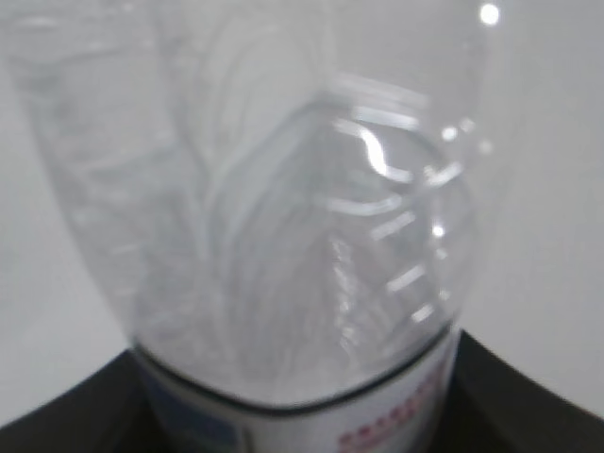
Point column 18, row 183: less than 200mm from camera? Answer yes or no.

No.

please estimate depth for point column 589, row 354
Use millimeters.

The depth is 276mm.

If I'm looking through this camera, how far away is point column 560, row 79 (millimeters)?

About 321mm from the camera.

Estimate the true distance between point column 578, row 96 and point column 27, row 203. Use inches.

I'd say 15.2in.

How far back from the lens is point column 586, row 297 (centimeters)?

Close to 28.1cm.

